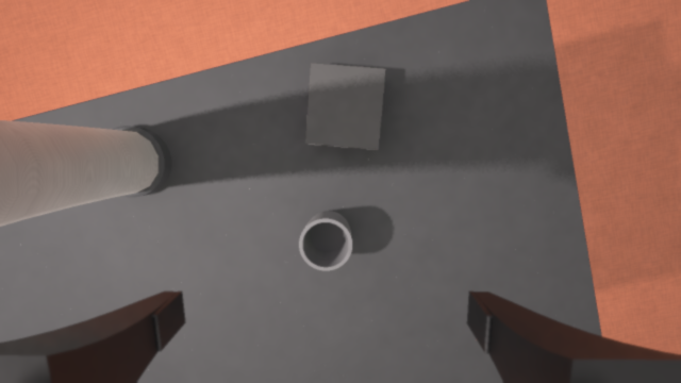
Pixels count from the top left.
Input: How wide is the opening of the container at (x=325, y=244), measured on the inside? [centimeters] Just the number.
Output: 5.3
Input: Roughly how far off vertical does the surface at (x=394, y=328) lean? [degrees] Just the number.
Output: 90
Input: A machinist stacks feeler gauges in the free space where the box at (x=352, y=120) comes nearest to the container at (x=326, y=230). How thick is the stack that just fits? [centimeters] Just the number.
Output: 8.3
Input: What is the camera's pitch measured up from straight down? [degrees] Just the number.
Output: 7
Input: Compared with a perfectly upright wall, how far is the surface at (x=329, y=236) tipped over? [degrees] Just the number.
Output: 90
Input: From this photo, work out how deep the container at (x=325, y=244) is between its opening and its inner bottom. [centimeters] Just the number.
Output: 5.5
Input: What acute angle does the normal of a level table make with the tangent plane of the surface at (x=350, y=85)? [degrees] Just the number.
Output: 90
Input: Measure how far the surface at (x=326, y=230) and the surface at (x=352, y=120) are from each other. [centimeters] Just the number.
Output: 14.4
